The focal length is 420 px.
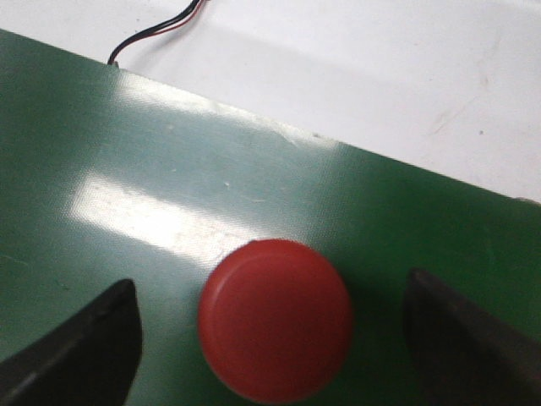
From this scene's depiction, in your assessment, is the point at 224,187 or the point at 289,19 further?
the point at 289,19

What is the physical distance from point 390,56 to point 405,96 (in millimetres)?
29

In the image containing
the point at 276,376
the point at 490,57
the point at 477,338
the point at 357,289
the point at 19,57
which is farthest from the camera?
the point at 490,57

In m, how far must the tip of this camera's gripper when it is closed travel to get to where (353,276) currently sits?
0.07

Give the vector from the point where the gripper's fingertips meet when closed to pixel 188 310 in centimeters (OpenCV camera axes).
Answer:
(-3.6, 1.6, 5.5)

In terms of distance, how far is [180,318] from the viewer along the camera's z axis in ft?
0.56

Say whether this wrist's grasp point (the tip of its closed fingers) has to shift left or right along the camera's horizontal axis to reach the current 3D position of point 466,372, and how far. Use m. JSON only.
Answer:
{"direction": "right", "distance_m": 0.038}

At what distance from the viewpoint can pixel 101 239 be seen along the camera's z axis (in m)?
0.18

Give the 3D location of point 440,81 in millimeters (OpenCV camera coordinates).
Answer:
(109, -71, 265)

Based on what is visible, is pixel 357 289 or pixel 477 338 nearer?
pixel 477 338

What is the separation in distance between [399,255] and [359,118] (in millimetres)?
114

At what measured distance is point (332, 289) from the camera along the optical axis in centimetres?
11.1

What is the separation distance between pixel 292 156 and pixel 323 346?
9.4 cm

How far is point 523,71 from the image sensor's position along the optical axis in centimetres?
26.5

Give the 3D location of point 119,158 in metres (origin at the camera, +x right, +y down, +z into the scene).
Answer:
(-0.066, -0.015, 0.185)

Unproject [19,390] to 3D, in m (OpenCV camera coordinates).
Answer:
(-0.040, 0.031, 0.067)

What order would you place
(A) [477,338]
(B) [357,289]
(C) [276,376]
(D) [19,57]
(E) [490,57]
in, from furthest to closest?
(E) [490,57], (D) [19,57], (B) [357,289], (C) [276,376], (A) [477,338]

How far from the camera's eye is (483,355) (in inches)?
3.12

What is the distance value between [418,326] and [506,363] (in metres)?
0.04

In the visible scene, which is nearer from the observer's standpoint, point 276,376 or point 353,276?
point 276,376

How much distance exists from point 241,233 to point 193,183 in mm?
31

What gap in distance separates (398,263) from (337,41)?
0.16 m

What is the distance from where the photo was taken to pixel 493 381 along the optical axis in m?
0.08

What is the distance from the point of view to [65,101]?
0.19 m

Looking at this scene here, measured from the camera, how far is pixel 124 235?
0.584 ft

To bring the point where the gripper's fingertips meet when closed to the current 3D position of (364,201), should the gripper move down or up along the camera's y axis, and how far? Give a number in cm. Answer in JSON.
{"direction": "up", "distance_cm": 2.8}

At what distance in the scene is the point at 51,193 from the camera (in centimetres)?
18.3
